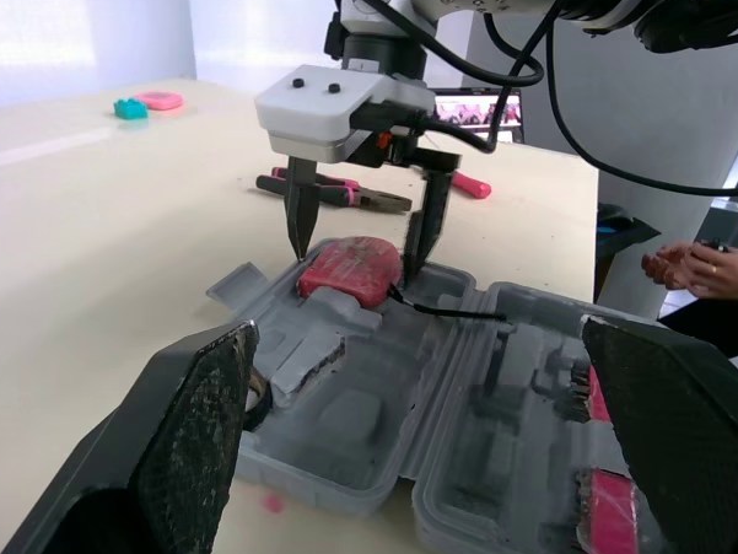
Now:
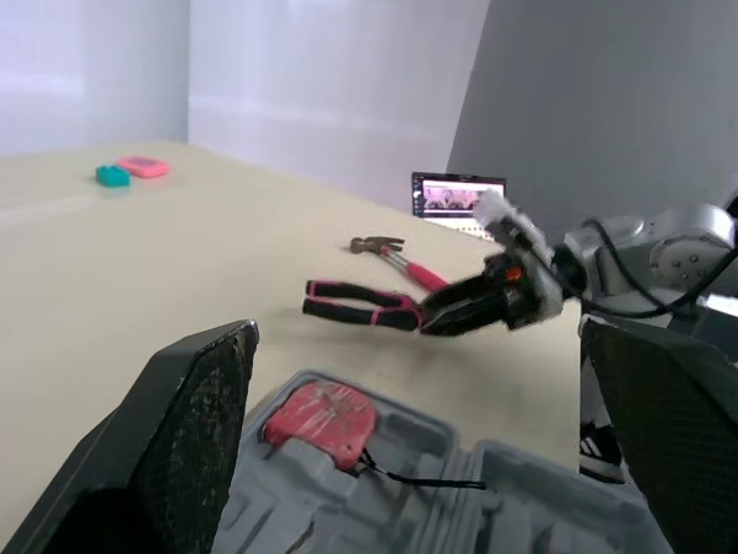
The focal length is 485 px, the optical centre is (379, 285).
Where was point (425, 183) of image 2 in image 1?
[437, 99]
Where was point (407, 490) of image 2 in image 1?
[427, 319]
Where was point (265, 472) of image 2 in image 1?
[298, 314]
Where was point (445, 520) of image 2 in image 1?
[462, 336]
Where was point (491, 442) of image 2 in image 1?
[505, 284]
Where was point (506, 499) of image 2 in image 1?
[520, 324]
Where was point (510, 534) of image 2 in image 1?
[524, 348]
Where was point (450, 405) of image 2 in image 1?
[467, 265]
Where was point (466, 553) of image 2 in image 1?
[482, 360]
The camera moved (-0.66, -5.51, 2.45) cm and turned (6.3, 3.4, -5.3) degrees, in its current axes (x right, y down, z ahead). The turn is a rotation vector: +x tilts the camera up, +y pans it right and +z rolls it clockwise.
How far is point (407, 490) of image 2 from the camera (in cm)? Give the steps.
Same point in image 1: (427, 319)
Lens distortion: small
Corrected for the turn = (427, 319) rotated by (-6.3, -3.4, 5.3) degrees = (393, 376)
Parallax in y = 376 − 490 = -114 px
Pixels from centre = 376 − 285 = 91 px
Depth = (focal length × move down − pixels from centre × move ahead) ÷ parallax = (485 × (-5.51) − 91 × 2.45) ÷ (-114) = (-2672.35 − 222.95) ÷ (-114) = -2895.3 ÷ (-114) = 25.4 cm
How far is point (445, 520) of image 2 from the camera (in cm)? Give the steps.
Same point in image 1: (462, 336)
Lens distortion: small
Corrected for the turn = (462, 336) rotated by (-6.3, -3.4, 5.3) degrees = (426, 396)
Parallax in y = 396 − 520 = -124 px
Pixels from centre = 396 − 285 = 111 px
Depth = (focal length × move down − pixels from centre × move ahead) ÷ parallax = (485 × (-5.51) − 111 × 2.45) ÷ (-124) = (-2672.35 − 271.95) ÷ (-124) = -2944.3 ÷ (-124) = 23.7 cm
